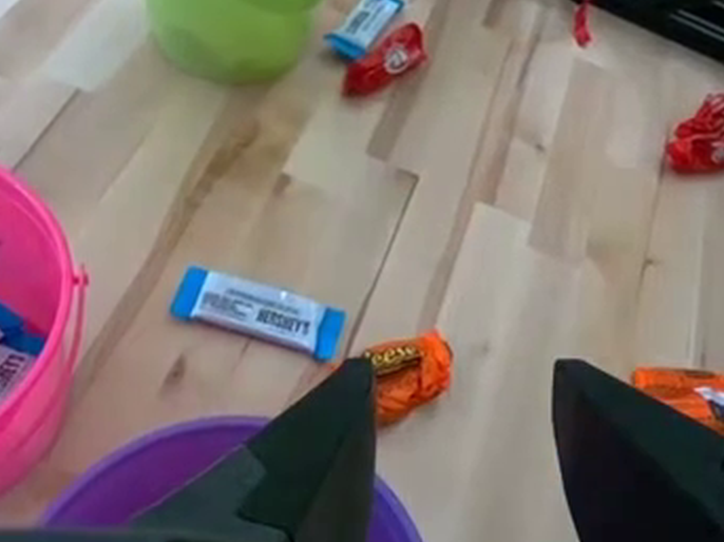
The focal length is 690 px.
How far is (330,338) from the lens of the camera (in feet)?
1.32

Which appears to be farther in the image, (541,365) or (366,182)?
(366,182)

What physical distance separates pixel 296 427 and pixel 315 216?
1.230 feet

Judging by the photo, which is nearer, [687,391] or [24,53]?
[687,391]

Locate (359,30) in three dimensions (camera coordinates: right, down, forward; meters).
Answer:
(-0.001, -0.185, 0.526)

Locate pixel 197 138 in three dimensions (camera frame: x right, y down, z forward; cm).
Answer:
(-10.9, -8.9, 46.2)

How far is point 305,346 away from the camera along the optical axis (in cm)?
39.7

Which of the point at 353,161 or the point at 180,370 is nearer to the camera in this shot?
the point at 180,370

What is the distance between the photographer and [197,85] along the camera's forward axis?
0.48 meters

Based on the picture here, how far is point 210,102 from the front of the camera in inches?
18.86

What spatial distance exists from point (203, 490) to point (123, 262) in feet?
1.20

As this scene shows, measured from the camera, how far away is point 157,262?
1.350 ft

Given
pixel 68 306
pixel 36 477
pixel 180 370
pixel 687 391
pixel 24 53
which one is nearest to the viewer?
pixel 68 306

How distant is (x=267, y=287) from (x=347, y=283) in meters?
0.05

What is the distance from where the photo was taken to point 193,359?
38.7 centimetres

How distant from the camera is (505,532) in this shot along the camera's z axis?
0.37 meters

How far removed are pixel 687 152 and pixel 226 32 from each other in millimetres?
366

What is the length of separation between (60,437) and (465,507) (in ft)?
0.71

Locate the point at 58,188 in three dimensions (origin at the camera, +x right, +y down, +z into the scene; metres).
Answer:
(-0.183, -0.050, 0.423)

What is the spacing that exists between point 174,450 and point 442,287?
0.23m

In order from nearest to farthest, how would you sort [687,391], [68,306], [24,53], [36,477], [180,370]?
1. [68,306]
2. [36,477]
3. [180,370]
4. [687,391]
5. [24,53]

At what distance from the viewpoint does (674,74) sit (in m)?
0.61

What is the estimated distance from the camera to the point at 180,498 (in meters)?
0.07
